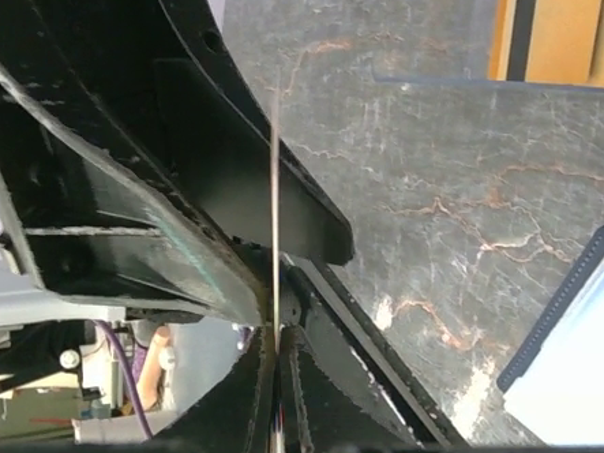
Which is at less depth: the spot at pixel x=477, y=371 or the spot at pixel x=207, y=429?
(A) the spot at pixel x=207, y=429 (B) the spot at pixel x=477, y=371

A

Find the distance between the spot at pixel x=37, y=202 and the camera.
(A) 0.301 m (B) 0.174 m

B

At what distance from the camera does the spot at pixel x=460, y=229 appear?
(A) 0.150 m (B) 0.099 m (C) 0.348 m (D) 0.229 m

C

In this picture, how far from the camera is the spot at pixel x=556, y=67?
(A) 0.145 m (B) 0.276 m (C) 0.526 m

B

Need the farther of the spot at pixel x=595, y=49 and the spot at pixel x=246, y=280 from the camera.
(A) the spot at pixel x=246, y=280 (B) the spot at pixel x=595, y=49

B

If you stretched a string from the spot at pixel x=207, y=429 straight to the spot at pixel x=556, y=67, how long would it be?
(A) 0.122 m (B) 0.255 m (C) 0.177 m

B

Distance from the spot at pixel x=37, y=202 to the spot at pixel x=246, y=280?
(A) 0.072 m (B) 0.104 m

A

Give an estimate of the distance between the spot at pixel x=477, y=371 and the spot at pixel x=595, y=49.
(A) 0.093 m (B) 0.341 m (C) 0.654 m (D) 0.178 m

D

